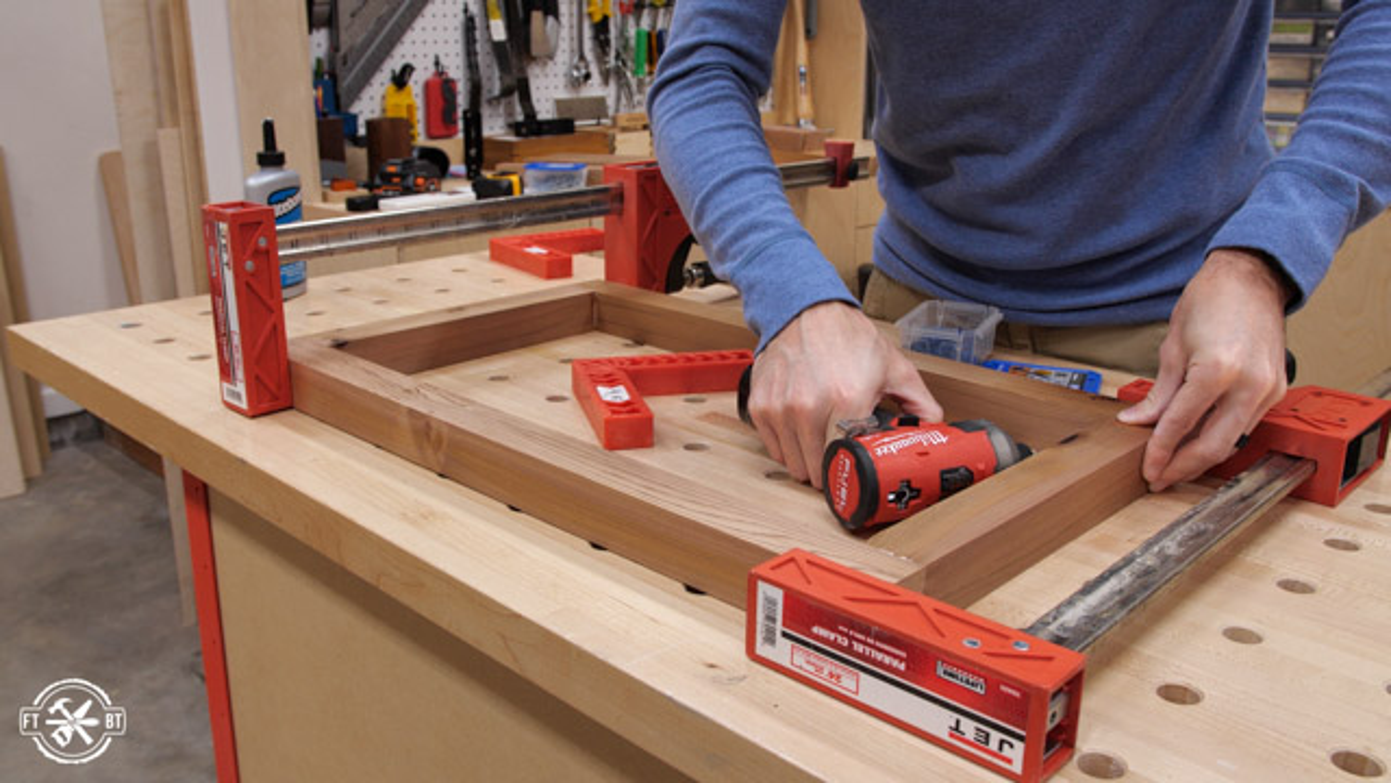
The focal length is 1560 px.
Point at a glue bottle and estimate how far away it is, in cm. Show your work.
Location: (279, 201)
Endpoints: (264, 120), (296, 294)
Size in the image = sqrt((296 - 264)**2 + (294 - 120)**2) = 177 px
Physical size ~ 18.5 cm
Distance = focal length * physical size / size in the image = 1560 * 18.5 / 177 = 163.1 cm
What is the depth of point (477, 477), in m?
1.057
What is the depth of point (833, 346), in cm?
106.4
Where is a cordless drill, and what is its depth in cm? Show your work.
Location: (903, 462)
Endpoints: (746, 423), (1031, 453)
Size in the image = sqrt((1031 - 746)**2 + (453 - 423)**2) = 287 px
Physical size ~ 18.1 cm
Distance = focal length * physical size / size in the image = 1560 * 18.1 / 287 = 98.4 cm
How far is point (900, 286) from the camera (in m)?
1.501
